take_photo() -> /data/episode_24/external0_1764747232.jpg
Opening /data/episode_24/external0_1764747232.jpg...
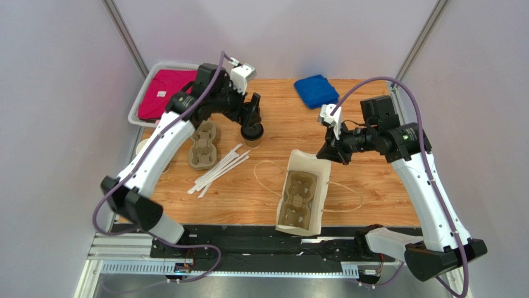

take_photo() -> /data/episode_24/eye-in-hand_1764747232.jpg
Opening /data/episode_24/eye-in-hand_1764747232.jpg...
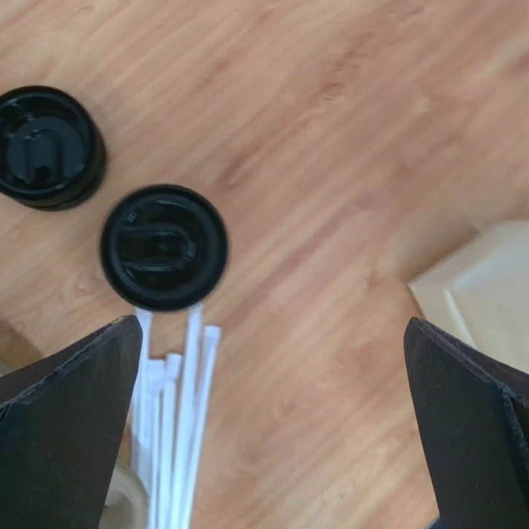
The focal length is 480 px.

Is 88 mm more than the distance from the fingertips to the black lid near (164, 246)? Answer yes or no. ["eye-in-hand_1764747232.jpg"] no
